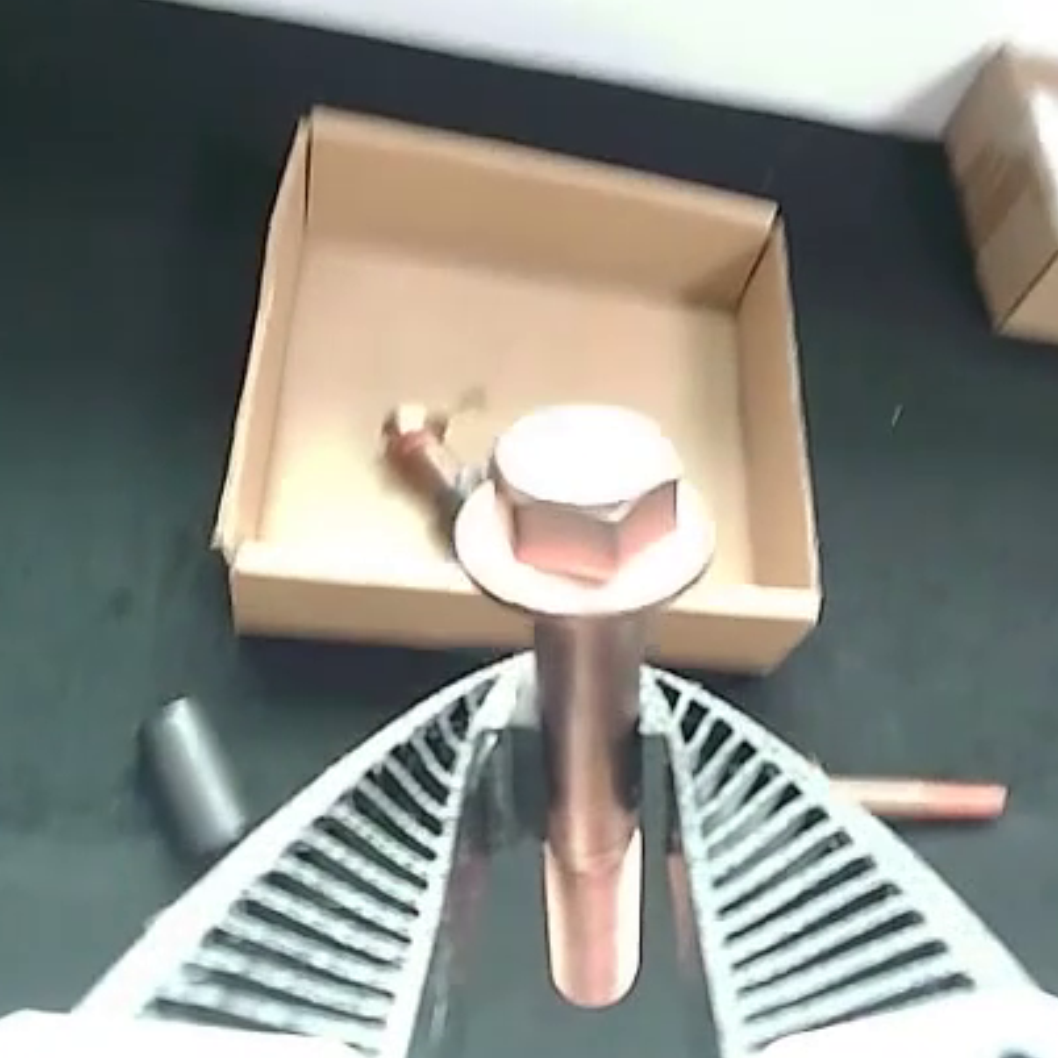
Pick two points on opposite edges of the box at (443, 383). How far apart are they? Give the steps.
Real size ≈ 16.2 cm
Edge pixels: (248, 369), (802, 411)
Apparent size = √((802 − 248)² + (411 − 369)²) = 556 px
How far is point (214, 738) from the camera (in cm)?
28.5
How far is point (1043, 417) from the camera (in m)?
0.44
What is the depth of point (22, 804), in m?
0.28
